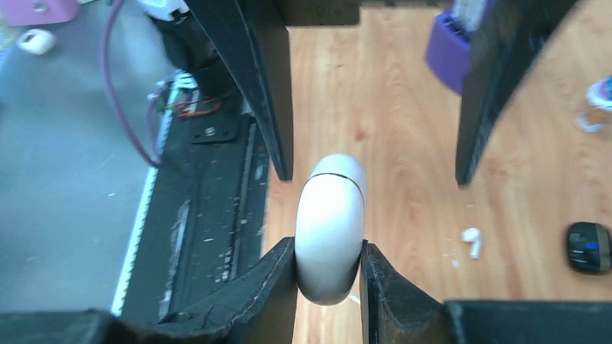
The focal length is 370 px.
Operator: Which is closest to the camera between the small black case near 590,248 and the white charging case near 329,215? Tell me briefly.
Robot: The white charging case is closer to the camera.
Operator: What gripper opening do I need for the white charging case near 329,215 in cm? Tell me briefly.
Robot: Around 2.2 cm across.
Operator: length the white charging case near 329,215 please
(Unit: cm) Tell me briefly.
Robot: 5.4 cm.
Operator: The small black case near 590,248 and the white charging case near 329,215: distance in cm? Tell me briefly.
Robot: Just about 34.3 cm.
